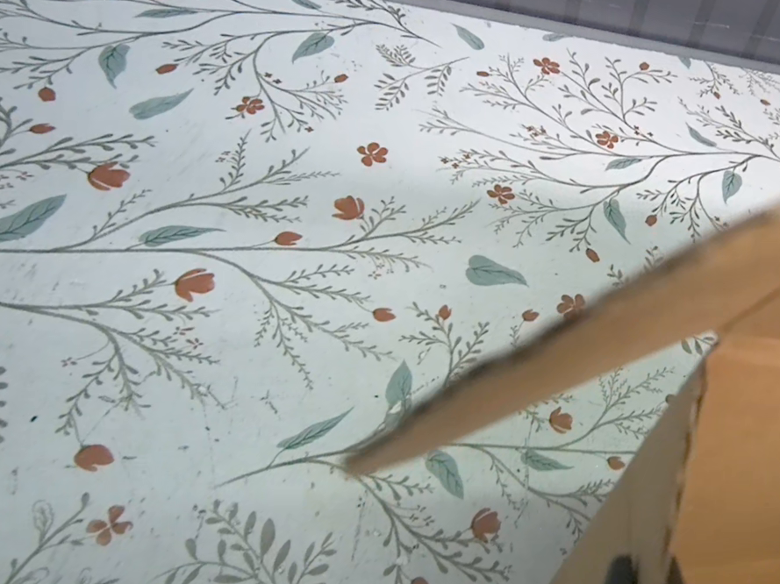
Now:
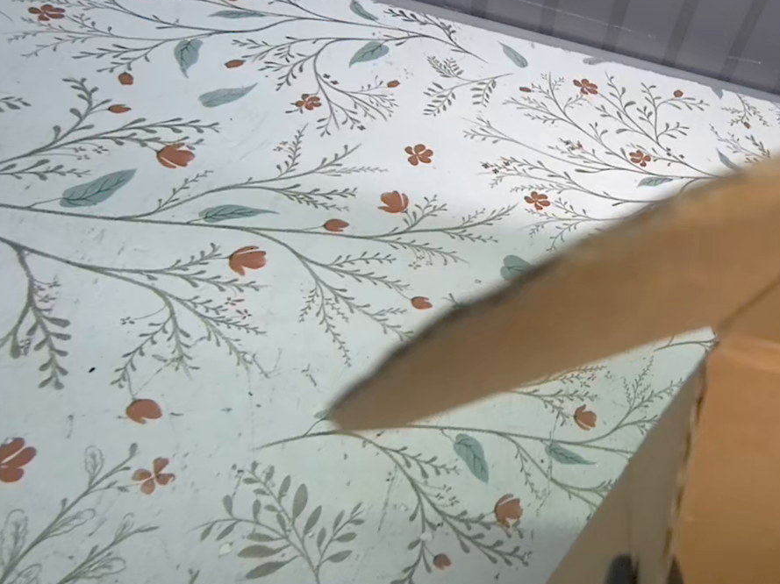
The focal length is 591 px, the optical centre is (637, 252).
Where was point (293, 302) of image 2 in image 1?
[247, 325]
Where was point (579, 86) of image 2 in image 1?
[540, 66]
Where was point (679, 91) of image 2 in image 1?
[645, 63]
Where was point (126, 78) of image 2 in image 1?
[47, 93]
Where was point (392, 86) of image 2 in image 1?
[340, 81]
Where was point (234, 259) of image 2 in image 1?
[180, 285]
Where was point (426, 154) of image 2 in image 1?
[381, 153]
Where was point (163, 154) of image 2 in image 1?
[95, 176]
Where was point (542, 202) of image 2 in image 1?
[506, 195]
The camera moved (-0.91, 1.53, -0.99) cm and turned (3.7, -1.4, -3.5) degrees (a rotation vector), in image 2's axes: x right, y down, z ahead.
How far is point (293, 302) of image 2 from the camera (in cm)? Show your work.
Match in image 1: (247, 325)
Lens distortion: small
Corrected for the turn = (247, 325) rotated by (-3.7, 1.4, 3.5) degrees = (259, 339)
Disparity in y = 339 - 302 = 37 px
Pixels from centre = 339 - 252 = 87 px
Depth = (focal length * move down - pixels from centre * move ahead) / disparity = (591 * 1.53 - 87 * (-0.99)) / 37 = (904.23 - (-86.13)) / 37 = 990.36 / 37 = 26.8 cm
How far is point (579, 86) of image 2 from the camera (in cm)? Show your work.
Match in image 1: (540, 66)
Lens distortion: small, but non-square pixels can throw off triangulation
Estimated depth ~ 44.3 cm
